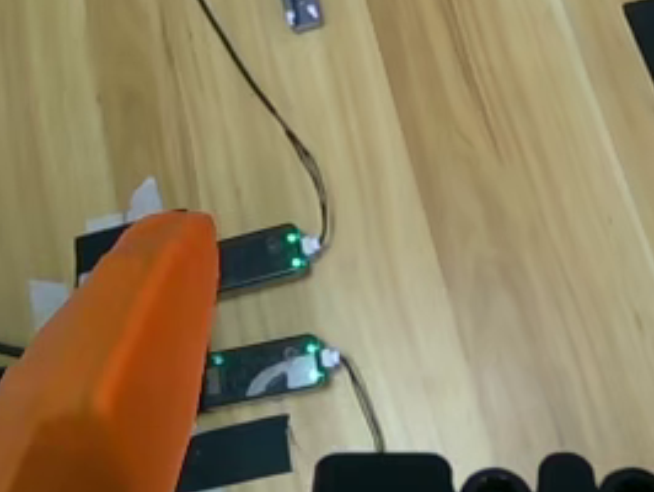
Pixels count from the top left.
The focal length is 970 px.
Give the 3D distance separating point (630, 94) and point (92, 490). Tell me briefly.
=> Looks like 37.7 centimetres.
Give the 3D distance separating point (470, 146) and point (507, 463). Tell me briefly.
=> Looks like 14.4 centimetres.
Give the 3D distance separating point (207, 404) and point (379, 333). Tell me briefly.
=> Looks like 8.0 centimetres.
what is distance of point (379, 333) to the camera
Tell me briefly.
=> Its depth is about 43.1 centimetres.
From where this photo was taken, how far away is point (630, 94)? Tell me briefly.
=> Estimated at 43.1 centimetres.
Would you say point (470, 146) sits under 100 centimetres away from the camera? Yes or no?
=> yes
